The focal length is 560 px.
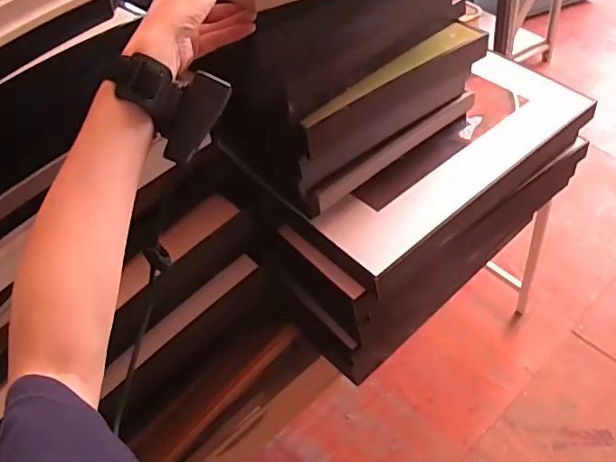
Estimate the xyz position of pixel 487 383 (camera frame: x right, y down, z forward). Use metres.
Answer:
(0.549, 0.484, 1.642)

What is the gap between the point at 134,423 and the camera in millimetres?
769

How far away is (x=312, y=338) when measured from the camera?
0.898 m

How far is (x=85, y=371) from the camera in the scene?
1.125 ft

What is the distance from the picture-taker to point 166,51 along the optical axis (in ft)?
1.309

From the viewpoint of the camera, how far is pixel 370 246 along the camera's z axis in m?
0.701

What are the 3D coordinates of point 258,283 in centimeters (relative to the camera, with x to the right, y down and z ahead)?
(-7.3, 7.5, 81.0)

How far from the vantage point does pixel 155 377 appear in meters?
0.773

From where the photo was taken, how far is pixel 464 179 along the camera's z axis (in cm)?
73.4

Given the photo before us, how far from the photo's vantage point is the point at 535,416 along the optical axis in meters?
1.559

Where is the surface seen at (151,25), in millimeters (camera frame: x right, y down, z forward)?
(-125, -149, 387)

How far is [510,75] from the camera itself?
0.910 m
